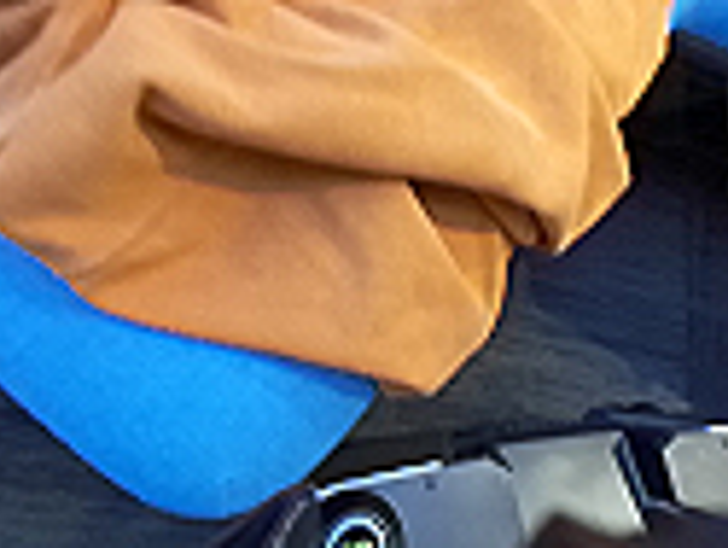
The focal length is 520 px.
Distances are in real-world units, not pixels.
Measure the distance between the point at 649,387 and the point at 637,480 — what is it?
37.8cm

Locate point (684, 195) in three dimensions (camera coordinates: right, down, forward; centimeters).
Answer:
(65.5, -16.1, 105.1)

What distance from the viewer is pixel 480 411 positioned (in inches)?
32.73

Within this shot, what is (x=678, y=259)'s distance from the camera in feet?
3.298

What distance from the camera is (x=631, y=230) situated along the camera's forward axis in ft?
3.261

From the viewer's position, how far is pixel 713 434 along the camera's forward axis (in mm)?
591

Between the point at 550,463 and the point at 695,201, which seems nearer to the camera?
the point at 550,463

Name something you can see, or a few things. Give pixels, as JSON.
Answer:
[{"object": "blue cushion", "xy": [107, 387]}]

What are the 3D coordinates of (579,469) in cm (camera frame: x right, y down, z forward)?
(24.9, 22.6, 58.9)

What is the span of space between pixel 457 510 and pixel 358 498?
0.102 meters

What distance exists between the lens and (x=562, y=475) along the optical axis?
0.581 m

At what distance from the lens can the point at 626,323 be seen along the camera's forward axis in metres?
0.939

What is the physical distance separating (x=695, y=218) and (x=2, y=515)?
124.8 cm

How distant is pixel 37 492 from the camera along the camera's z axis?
0.634m

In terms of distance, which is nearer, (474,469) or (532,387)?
(474,469)

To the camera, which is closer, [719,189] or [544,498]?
[544,498]

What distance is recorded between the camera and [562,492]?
0.571m

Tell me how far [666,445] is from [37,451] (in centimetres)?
74.9
